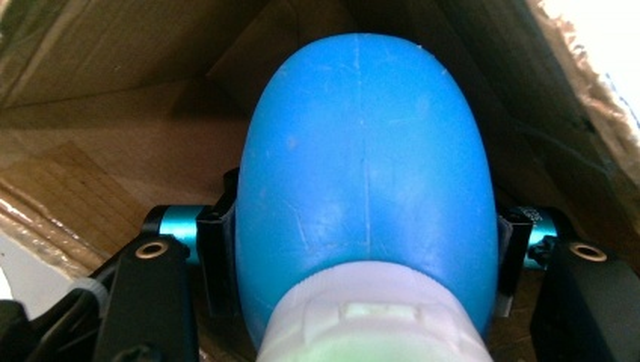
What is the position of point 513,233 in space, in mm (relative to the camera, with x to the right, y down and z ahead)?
(48, 13, 80)

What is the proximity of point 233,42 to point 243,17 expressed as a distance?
26 mm

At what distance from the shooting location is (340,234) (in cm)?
6.6

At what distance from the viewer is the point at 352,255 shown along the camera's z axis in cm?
6.5

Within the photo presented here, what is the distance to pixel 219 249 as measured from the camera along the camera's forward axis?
79mm

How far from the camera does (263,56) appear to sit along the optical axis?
202 millimetres

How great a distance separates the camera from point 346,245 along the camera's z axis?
6.6cm

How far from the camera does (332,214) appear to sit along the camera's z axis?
0.067m

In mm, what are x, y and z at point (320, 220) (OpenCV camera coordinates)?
(0, 8, 67)

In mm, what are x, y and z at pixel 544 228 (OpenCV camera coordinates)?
(55, 12, 81)

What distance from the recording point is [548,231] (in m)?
0.080

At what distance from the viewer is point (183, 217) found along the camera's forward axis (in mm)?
80

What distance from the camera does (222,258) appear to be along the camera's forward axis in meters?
0.080
